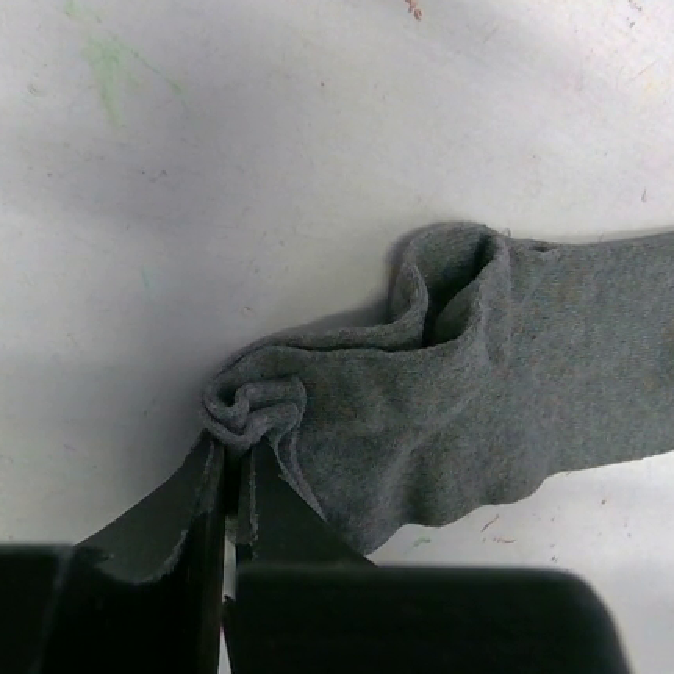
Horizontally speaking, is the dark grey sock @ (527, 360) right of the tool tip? Yes
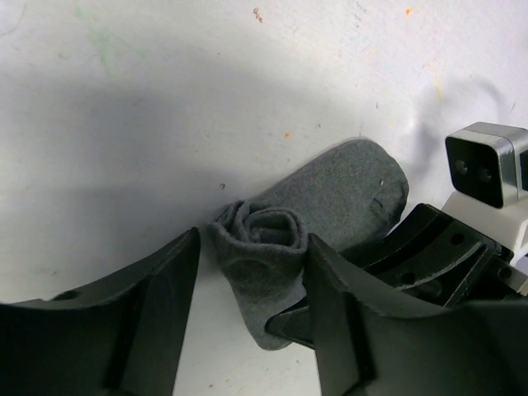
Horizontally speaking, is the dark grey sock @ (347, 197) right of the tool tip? Yes
